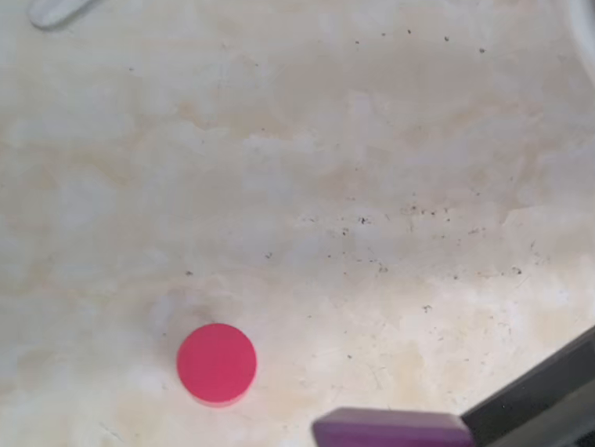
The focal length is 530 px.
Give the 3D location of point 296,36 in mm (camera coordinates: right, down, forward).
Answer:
(4, -88, 305)

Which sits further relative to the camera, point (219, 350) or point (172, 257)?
point (172, 257)

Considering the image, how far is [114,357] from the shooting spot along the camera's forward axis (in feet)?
0.776

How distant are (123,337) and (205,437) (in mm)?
53

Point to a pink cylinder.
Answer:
(214, 365)

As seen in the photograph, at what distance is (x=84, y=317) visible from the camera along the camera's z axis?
241 mm

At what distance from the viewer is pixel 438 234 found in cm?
28.0

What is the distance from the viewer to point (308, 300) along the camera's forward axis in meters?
0.257

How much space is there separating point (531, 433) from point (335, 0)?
0.288 metres

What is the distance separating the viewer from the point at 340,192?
27.9cm

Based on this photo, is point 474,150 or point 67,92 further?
point 474,150

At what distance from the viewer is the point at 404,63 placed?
312 millimetres

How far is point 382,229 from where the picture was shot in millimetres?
276

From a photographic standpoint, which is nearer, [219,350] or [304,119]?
[219,350]

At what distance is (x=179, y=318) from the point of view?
0.805ft

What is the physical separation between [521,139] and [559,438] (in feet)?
0.918

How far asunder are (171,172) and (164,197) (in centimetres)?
1.2

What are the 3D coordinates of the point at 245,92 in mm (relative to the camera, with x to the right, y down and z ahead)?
(-21, -57, 289)
